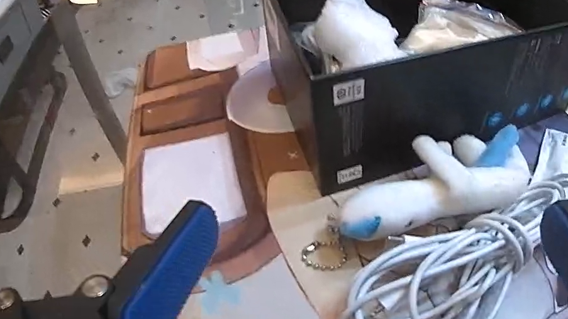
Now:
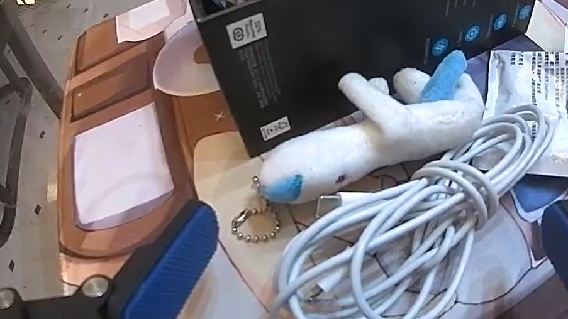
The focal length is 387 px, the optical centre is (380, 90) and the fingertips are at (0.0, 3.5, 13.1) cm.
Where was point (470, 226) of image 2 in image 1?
[508, 269]
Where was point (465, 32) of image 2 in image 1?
[517, 108]
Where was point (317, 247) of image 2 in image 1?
[380, 276]
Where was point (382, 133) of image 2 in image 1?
[448, 190]
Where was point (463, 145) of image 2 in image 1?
[510, 204]
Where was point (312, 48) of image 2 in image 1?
[394, 110]
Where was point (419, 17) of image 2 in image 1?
[482, 93]
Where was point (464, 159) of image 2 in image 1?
[510, 216]
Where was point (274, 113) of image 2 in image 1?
[351, 161]
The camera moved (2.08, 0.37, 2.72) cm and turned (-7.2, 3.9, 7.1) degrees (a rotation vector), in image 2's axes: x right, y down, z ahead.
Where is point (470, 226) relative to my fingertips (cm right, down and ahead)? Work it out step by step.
Match in image 1: (508, 269)
Lens distortion: too large to triangulate
Depth by eye ~ 12.4 cm
Right of the camera ~ 3.1 cm
Down from the camera ~ 4.7 cm
From the fingertips = (right, down, depth) - fingertips = (3.1, 4.7, 12.4) - (0.0, 3.5, 13.1) = (3.1, 1.2, -0.7) cm
Would closing now pinch that exact spot? maybe
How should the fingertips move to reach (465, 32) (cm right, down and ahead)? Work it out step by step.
Match in image 1: (517, 108)
Lens distortion: too large to triangulate
Depth by eye ~ 19.1 cm
Right of the camera = (x - centre x) * depth / focal length = (465 - 380) * 19.1 / 387 = 4.2 cm
Down from the camera = (y - centre y) * depth / focal length = (32 - 90) * 19.1 / 387 = -2.9 cm
From the fingertips = (right, down, depth) - fingertips = (4.2, -2.9, 19.1) - (0.0, 3.5, 13.1) = (4.2, -6.4, 6.0) cm
Would closing now pinch that exact spot? no
